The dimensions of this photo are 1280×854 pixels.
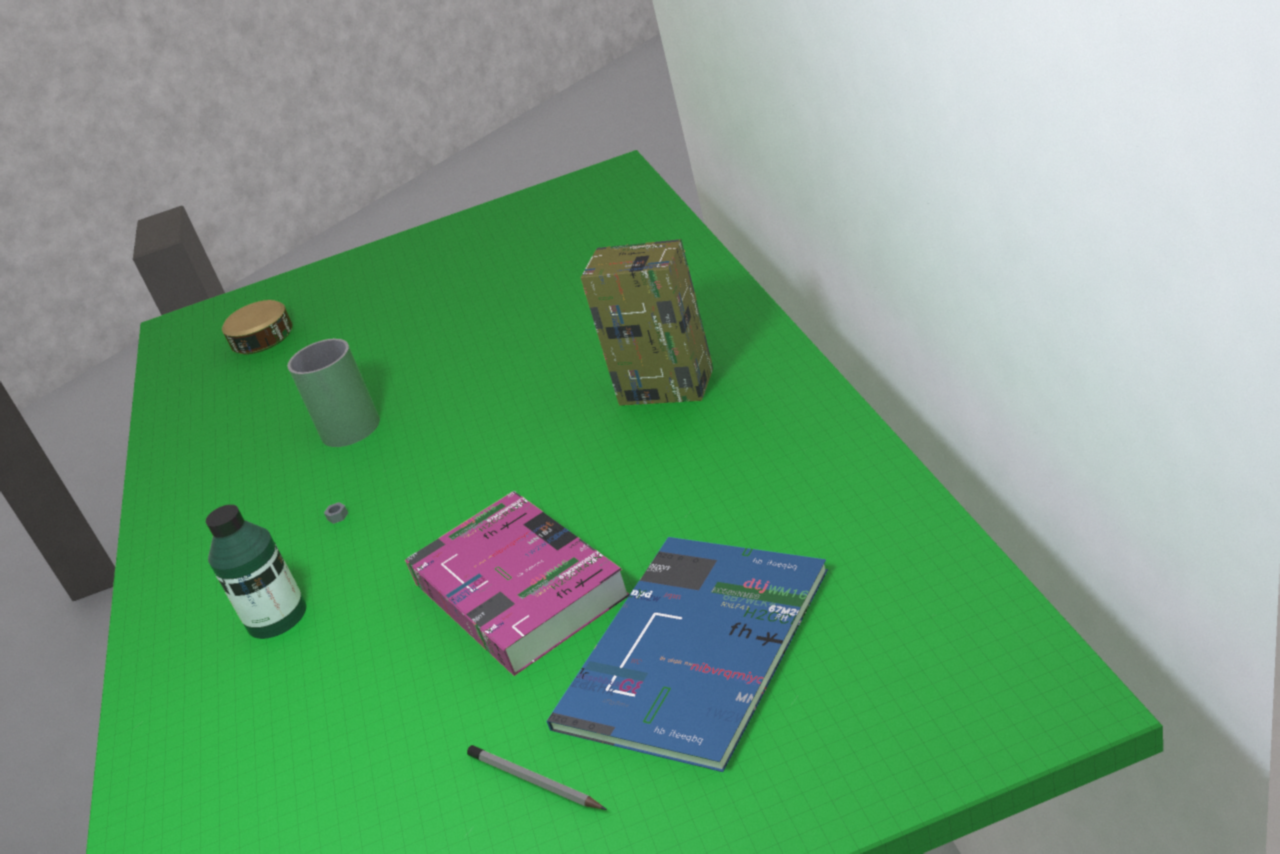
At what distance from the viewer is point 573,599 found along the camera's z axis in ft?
3.501

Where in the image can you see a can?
(257, 327)

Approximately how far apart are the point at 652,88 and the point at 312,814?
4.229 meters

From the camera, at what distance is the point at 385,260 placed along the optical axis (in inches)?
71.16

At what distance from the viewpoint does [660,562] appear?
1.109 meters

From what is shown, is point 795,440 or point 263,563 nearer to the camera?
point 263,563

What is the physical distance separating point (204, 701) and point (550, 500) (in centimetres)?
35.9

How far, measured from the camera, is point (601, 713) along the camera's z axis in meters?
0.980

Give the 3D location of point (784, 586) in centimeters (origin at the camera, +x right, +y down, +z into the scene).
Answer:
(11.8, 13.0, 104.6)

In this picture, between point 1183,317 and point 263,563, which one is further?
point 263,563

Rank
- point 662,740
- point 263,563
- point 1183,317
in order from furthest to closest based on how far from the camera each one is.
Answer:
1. point 263,563
2. point 662,740
3. point 1183,317

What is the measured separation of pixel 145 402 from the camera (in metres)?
1.624

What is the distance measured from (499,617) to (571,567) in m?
0.076

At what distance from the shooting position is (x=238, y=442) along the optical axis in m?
1.483

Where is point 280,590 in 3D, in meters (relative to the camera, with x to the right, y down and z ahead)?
(-0.324, 0.147, 1.158)

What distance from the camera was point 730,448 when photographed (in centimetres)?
124.1

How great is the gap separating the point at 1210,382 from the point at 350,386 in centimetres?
89.2

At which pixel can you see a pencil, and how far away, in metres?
(533, 777), 0.949 metres

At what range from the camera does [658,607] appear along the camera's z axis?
3.485ft
